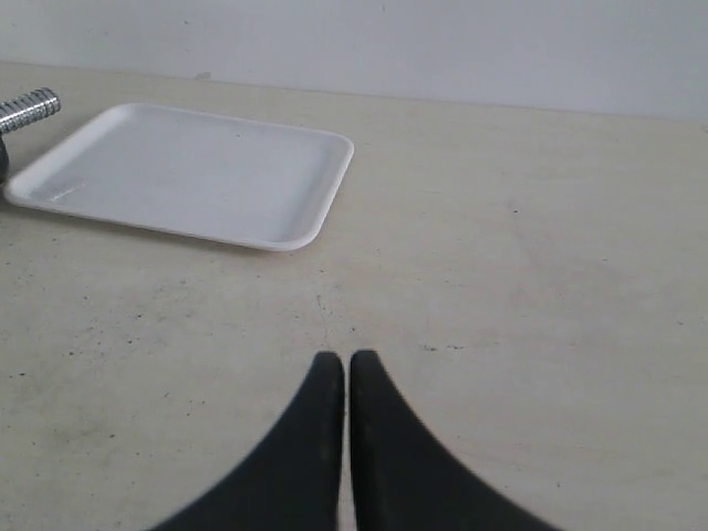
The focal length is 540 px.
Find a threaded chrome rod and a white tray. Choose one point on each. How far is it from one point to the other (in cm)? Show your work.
Threaded chrome rod: at (35, 105), depth ≈ 47.8 cm
White tray: at (215, 177), depth ≈ 48.9 cm
Gap across the image ≈ 16.4 cm
Depth gap = 48.9 - 47.8 = 1.1 cm
Straight-line distance = √(gap across the image² + depth gap²) = √(16.4² + 1.1²) = 16.4 cm
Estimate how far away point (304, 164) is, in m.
0.520
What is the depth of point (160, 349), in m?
0.328
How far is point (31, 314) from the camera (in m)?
0.344
